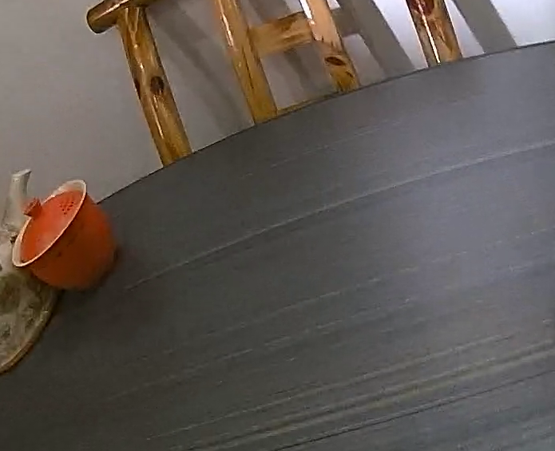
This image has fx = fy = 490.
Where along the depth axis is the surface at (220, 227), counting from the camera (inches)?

Roughly 15.1 inches.

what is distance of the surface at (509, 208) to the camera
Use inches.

Depth: 11.0 inches.

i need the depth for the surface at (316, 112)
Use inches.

Somewhere near 17.5 inches.

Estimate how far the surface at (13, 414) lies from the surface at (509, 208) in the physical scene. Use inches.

The distance is about 16.5 inches.

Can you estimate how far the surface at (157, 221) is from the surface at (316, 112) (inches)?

Just about 6.7 inches.

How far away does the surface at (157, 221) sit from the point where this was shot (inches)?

The surface at (157, 221) sits about 17.0 inches away.

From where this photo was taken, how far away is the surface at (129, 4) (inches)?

Its depth is about 21.0 inches.

